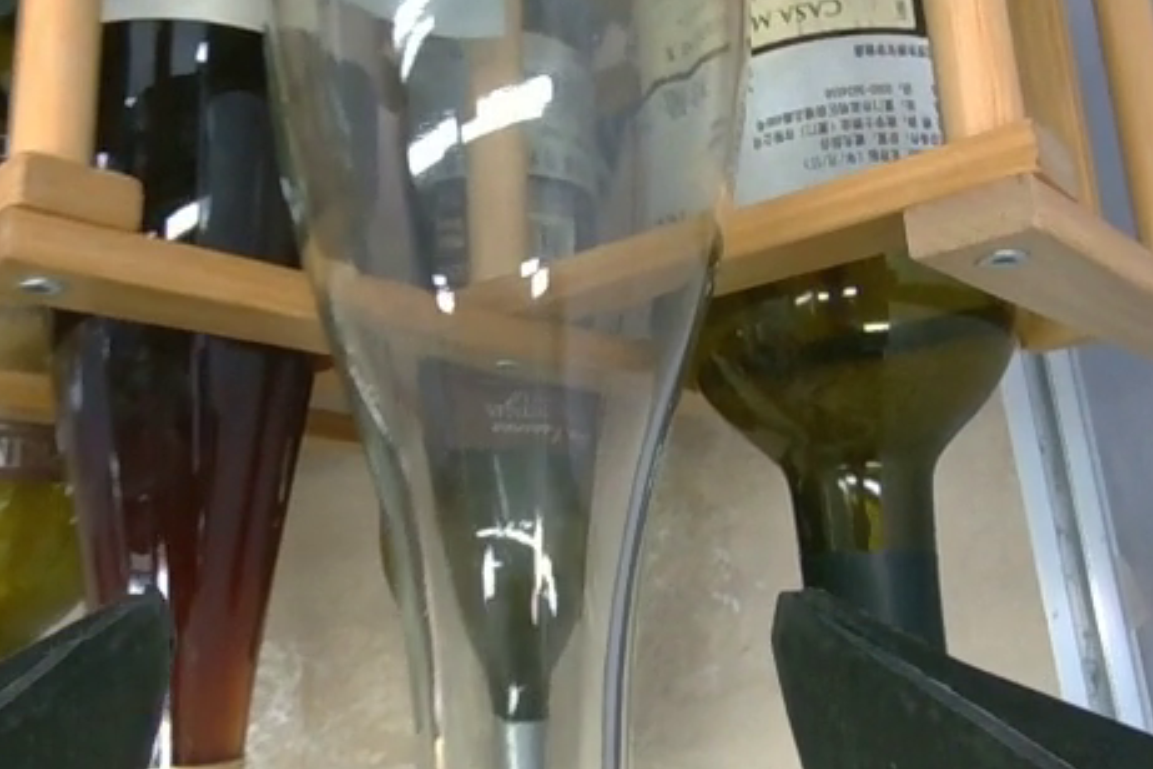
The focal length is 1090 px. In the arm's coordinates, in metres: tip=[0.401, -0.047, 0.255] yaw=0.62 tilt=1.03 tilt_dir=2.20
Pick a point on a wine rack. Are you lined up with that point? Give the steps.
Wine rack: at (987, 203)
Spot straight below the gripper: (473, 620)
Offset right in the picture ≈ 0.078 m
Offset up in the picture ≈ 0.060 m
Picture right, in the arm's axes = (cos(yaw), sin(yaw)) = (cos(0.62), sin(0.62)) = (0.814, 0.581)
Picture up, in the arm's axes = (-sin(yaw), cos(yaw)) = (-0.581, 0.814)
Move = offset right * picture right + offset up * picture up = 0.078 * (0.814, 0.581) + 0.060 * (-0.581, 0.814) = (0.029, 0.094) m
New position = tip + move = (0.401, -0.047) + (0.029, 0.094) = (0.430, 0.047) m
Length of the move = sqrt(0.029^2 + 0.094^2) = 0.098 m
Lined up (within 0.02 m)? 0.098 >= 0.02, so no
